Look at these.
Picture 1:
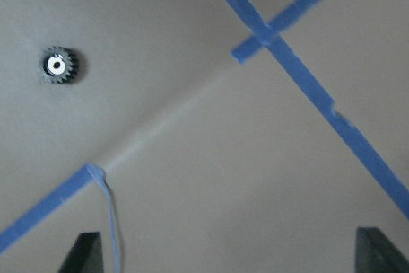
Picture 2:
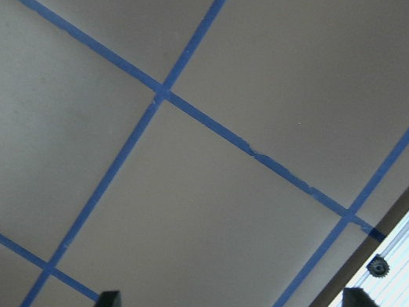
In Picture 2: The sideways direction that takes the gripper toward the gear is right.
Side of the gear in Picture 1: left.
